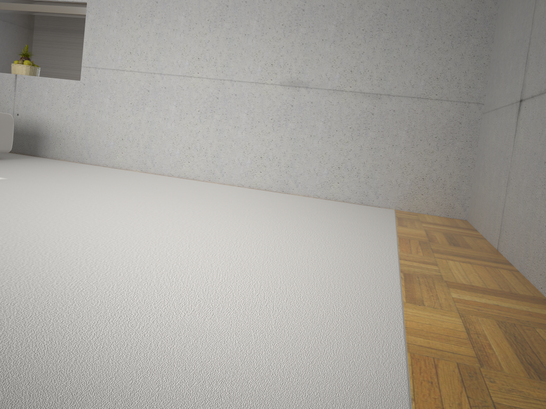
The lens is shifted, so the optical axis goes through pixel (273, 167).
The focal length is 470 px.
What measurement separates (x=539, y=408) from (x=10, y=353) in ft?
4.72

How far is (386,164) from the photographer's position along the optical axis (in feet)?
16.3

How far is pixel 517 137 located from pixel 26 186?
374 centimetres

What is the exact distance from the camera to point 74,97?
583 cm

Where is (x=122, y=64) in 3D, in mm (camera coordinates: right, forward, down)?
(-1801, 5655, -1233)

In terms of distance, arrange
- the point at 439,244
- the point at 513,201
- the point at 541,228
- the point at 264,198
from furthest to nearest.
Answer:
the point at 264,198 → the point at 439,244 → the point at 513,201 → the point at 541,228

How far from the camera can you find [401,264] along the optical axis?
2.68 meters

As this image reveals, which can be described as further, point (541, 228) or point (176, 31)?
point (176, 31)

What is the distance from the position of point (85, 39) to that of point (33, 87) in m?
0.94

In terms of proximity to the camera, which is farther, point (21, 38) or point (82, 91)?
point (21, 38)

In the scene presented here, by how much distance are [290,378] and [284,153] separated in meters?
4.00

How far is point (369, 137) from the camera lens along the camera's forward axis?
16.4ft

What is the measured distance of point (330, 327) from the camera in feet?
5.50

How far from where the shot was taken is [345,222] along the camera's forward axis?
386 centimetres

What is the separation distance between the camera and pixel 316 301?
1.93 m

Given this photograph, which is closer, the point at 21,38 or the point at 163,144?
the point at 163,144

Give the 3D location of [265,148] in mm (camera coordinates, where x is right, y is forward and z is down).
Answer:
(-87, 5276, -202)

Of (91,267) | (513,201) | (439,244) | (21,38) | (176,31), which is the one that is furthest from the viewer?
(21,38)

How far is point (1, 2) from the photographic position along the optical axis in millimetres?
6347

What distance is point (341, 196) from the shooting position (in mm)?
5097

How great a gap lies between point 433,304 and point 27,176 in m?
3.77

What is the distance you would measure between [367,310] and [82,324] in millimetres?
1062

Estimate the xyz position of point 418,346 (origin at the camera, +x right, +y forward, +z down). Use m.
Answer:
(0.50, 1.61, 0.61)
